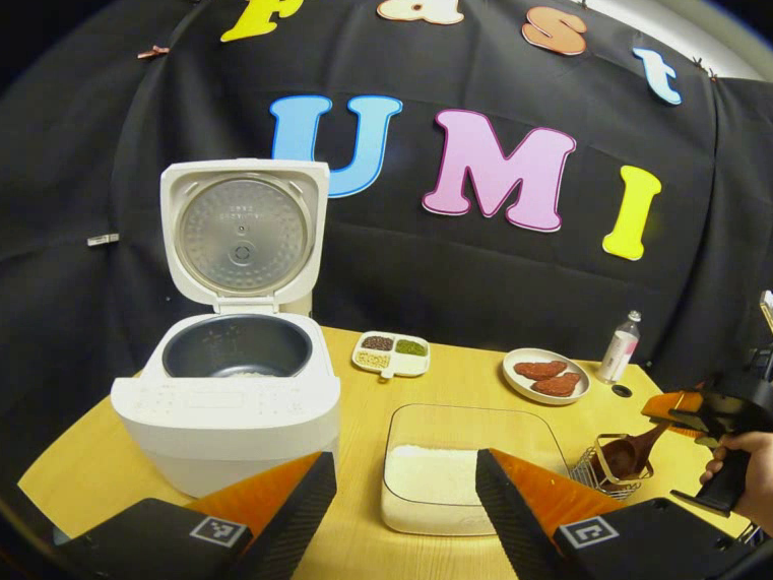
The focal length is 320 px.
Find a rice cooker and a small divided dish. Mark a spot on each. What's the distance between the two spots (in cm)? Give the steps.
Rice cooker: at (228, 413), depth ≈ 22.2 cm
Small divided dish: at (389, 355), depth ≈ 67.2 cm
Offset across the image ≈ 11.6 cm
Depth offset = 67.2 - 22.2 = 45.0 cm
Total distance = sqrt(offset across the image^2 + depth offset^2) = sqrt(11.6^2 + 45.0^2) = 46.5 cm
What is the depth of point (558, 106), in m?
0.56
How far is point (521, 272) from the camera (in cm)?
75.8
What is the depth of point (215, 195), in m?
0.36
